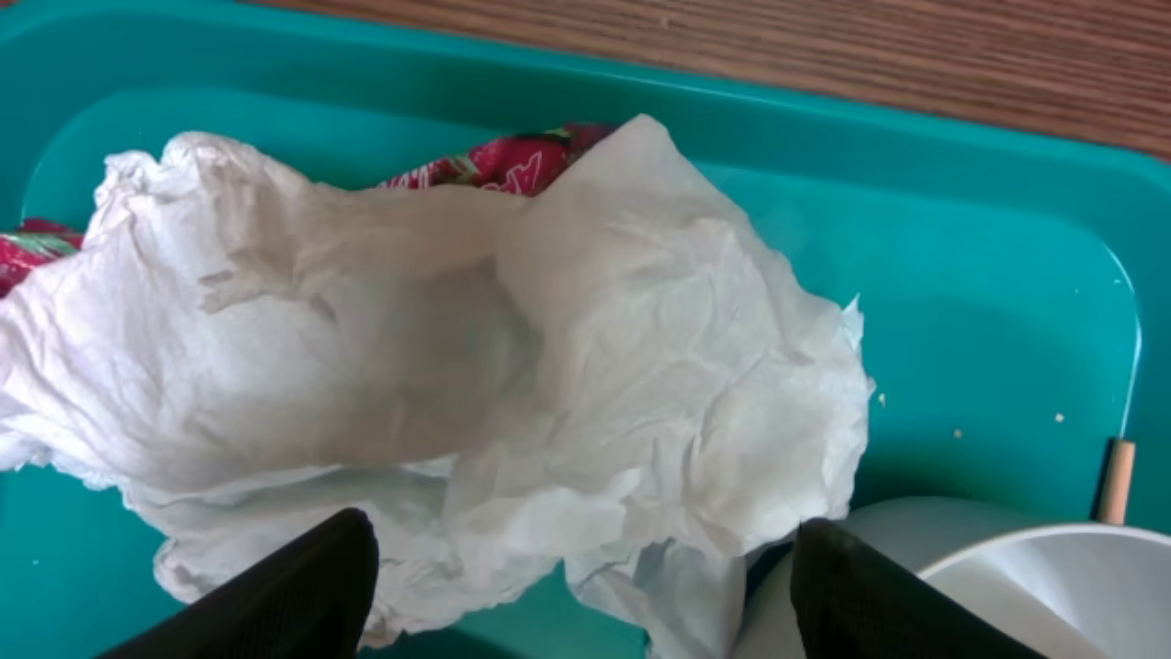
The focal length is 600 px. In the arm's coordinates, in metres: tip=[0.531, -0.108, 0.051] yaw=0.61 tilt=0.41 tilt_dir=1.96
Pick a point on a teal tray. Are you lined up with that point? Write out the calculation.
Teal tray: at (990, 229)
Going straight down, the gripper lands at: (576, 517)
Gap right in the picture ≈ 0.106 m
Gap up in the picture ≈ 0.058 m
Picture right, in the arm's axes = (cos(yaw), sin(yaw)) = (cos(0.61), sin(0.61)) = (0.820, 0.573)
Picture up, in the arm's axes = (-sin(yaw), cos(yaw)) = (-0.573, 0.820)
Move = gap right × picture right + gap up × picture up = 0.106 × (0.820, 0.573) + 0.058 × (-0.573, 0.820) = (0.054, 0.108) m
Target = tip + move = (0.531, -0.108) + (0.054, 0.108) = (0.585, 0.000) m
Length of the move = √(0.054² + 0.108²) = 0.121 m
Lined up (within 0.02 m)? 0.121 ≥ 0.02, so no
